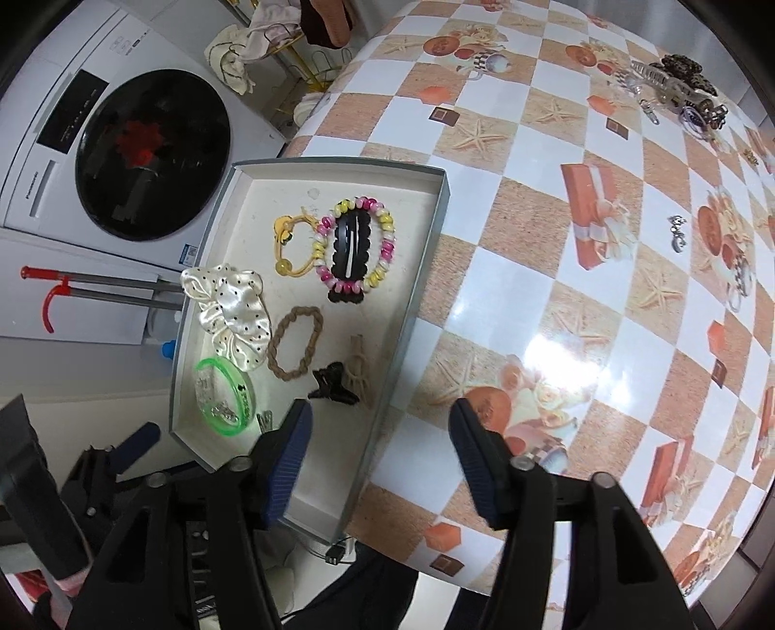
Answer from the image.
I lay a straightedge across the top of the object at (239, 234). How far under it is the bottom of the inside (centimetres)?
about 3 cm
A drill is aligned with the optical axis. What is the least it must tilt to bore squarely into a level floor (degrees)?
about 16 degrees
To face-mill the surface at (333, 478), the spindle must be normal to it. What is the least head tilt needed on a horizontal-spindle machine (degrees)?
about 88 degrees
